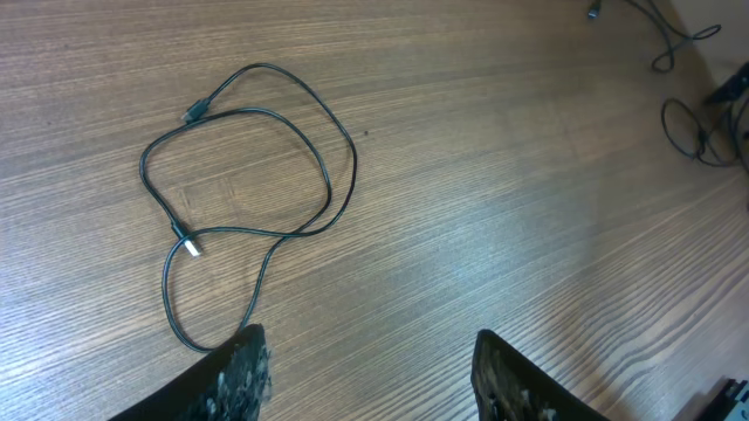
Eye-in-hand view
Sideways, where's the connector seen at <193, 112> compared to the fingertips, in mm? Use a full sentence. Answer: The side offset from the fingertips to the connector seen at <193, 112> works out to 155 millimeters left.
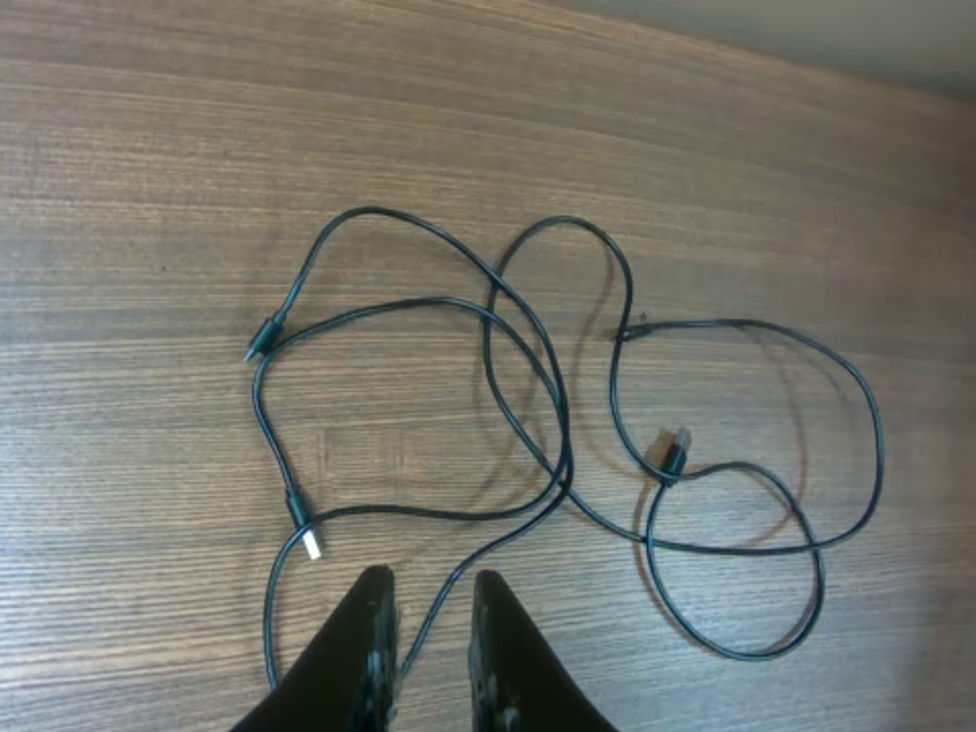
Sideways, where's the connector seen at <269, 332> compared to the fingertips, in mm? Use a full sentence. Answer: The side offset from the fingertips to the connector seen at <269, 332> works out to 78 millimeters left.
